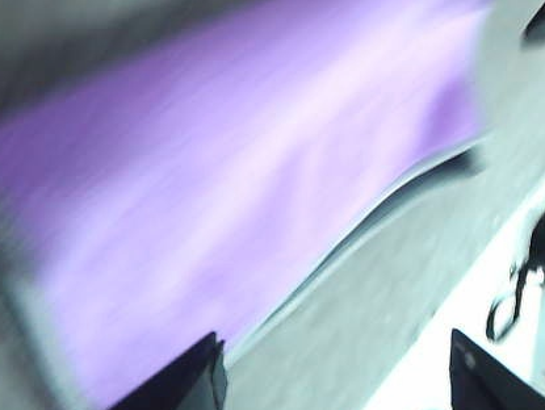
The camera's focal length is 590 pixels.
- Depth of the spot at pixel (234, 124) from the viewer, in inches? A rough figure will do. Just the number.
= 6
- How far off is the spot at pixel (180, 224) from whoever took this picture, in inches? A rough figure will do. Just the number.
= 7
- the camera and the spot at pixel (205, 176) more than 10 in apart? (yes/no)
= no
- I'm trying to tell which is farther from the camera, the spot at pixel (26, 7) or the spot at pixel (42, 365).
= spot at pixel (42, 365)
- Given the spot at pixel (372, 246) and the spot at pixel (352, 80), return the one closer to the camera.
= spot at pixel (352, 80)
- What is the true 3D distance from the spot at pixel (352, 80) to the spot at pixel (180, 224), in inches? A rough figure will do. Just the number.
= 3
